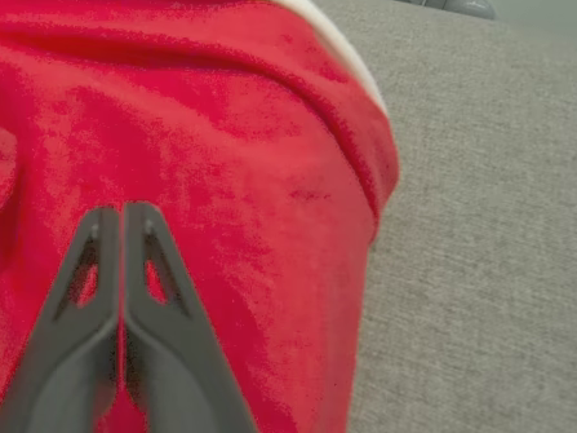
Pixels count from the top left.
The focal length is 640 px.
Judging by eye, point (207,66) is 14 centimeters from the camera.
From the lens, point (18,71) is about 13 centimeters away.
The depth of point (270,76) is 14 centimeters.
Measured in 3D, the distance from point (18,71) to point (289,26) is 6 centimeters.
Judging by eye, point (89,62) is 14 centimeters from the camera.
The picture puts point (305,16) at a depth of 15 centimeters.
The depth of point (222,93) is 14 centimeters.
